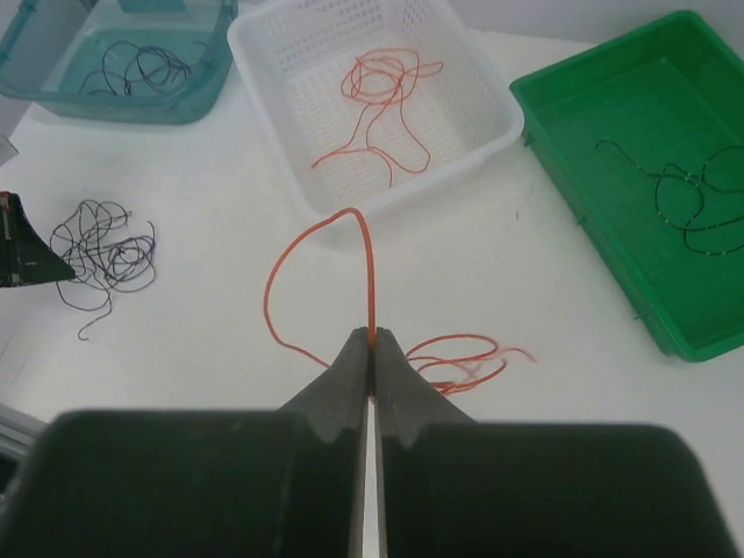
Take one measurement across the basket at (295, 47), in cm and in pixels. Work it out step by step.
Real size ≈ 27.0 cm
Edge pixels: (267, 133), (476, 45)
Apparent size = √((476 − 267)² + (133 − 45)²) = 227 px
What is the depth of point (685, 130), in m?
0.568
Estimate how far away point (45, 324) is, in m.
0.598
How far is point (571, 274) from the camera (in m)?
0.532
